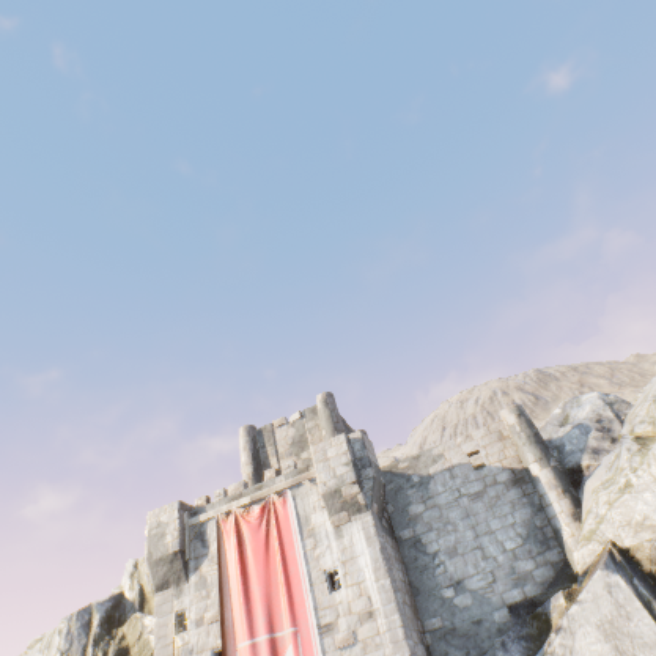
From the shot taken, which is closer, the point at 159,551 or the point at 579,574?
the point at 579,574

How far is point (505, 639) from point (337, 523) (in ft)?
21.5

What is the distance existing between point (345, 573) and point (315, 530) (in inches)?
70.3

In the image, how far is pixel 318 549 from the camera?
1871 centimetres

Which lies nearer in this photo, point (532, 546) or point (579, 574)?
point (579, 574)

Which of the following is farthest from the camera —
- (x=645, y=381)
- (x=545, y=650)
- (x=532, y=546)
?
(x=645, y=381)

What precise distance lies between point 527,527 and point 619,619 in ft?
14.9

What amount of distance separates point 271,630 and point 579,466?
40.9 ft

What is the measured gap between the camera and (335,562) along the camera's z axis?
1828cm

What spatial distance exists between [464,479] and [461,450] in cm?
113

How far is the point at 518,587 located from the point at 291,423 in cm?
1321

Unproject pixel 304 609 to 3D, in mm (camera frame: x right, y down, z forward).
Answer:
(-806, 9347, 17831)

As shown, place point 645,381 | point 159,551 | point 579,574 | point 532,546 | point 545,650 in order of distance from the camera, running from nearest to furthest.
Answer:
1. point 545,650
2. point 579,574
3. point 532,546
4. point 159,551
5. point 645,381

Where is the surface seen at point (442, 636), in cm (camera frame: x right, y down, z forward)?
(397, 1063, 1870)

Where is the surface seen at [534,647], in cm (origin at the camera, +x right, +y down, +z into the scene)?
(653, 1007, 1719)

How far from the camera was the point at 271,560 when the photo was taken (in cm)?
1904

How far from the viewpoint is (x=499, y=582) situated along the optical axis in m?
18.8

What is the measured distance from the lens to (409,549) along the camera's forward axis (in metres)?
20.5

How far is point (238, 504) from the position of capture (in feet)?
67.6

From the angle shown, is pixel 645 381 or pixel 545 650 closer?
pixel 545 650

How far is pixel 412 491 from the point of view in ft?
70.5

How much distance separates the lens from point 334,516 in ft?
62.1

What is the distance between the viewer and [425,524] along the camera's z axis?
67.8 ft
